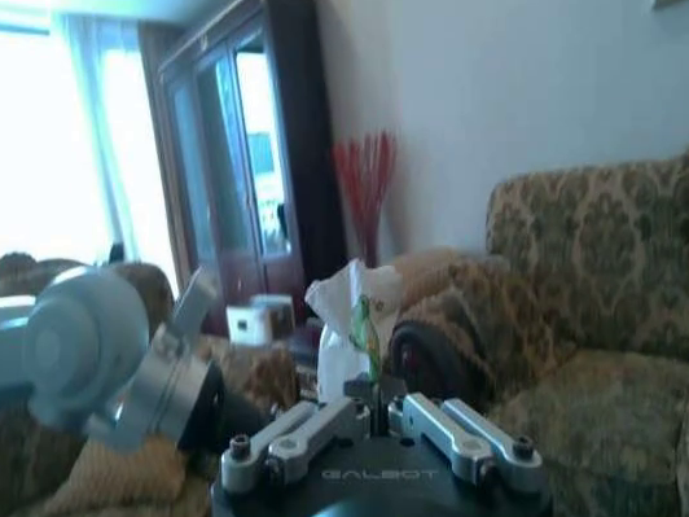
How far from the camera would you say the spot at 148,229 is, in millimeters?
~3795 mm

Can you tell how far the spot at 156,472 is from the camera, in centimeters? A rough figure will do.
~120 cm

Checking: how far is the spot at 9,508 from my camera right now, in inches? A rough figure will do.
~49 in

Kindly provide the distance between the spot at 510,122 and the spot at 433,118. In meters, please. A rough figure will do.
~0.44 m

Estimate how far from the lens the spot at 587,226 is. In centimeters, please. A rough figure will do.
~157 cm

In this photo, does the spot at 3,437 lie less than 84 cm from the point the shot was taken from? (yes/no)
no

